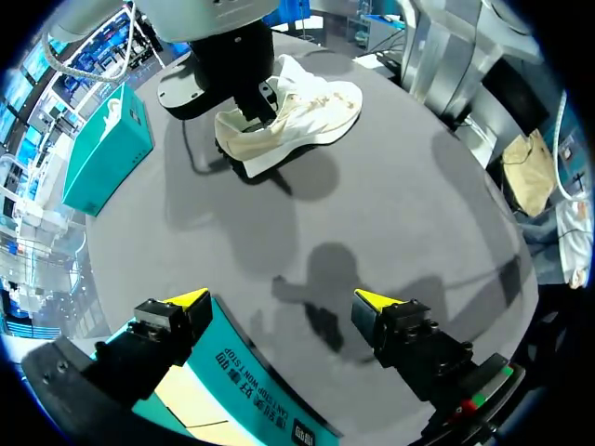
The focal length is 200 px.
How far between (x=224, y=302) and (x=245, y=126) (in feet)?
0.958

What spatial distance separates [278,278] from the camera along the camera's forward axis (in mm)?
283

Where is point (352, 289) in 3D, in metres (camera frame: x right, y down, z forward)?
(0.089, 0.098, 0.266)

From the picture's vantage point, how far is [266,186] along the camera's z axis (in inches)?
12.77

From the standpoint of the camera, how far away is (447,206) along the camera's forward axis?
0.908 feet

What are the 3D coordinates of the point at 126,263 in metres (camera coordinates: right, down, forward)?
(-0.368, 0.092, 0.319)

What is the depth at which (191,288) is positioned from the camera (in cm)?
29.2

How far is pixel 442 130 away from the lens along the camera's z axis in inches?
12.56

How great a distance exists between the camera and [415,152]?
311mm

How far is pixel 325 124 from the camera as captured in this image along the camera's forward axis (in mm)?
298

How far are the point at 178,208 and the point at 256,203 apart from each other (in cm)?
16.0

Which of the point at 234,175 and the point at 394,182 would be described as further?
the point at 234,175

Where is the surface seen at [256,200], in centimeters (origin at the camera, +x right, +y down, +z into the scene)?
(-5.8, -3.7, 32.0)

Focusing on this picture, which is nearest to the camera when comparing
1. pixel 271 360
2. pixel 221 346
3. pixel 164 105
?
pixel 164 105

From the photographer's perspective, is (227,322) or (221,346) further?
(227,322)

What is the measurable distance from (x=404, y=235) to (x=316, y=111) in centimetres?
24.3

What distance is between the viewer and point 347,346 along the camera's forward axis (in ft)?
0.796

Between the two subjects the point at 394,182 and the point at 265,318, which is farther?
the point at 394,182

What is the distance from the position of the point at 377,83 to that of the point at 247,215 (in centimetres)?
45.4

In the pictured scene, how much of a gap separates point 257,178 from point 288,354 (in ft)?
0.955

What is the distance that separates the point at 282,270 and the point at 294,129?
0.698 ft

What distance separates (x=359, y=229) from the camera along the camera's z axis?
288 mm

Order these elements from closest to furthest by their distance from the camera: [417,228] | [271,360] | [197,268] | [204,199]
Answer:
1. [271,360]
2. [417,228]
3. [197,268]
4. [204,199]
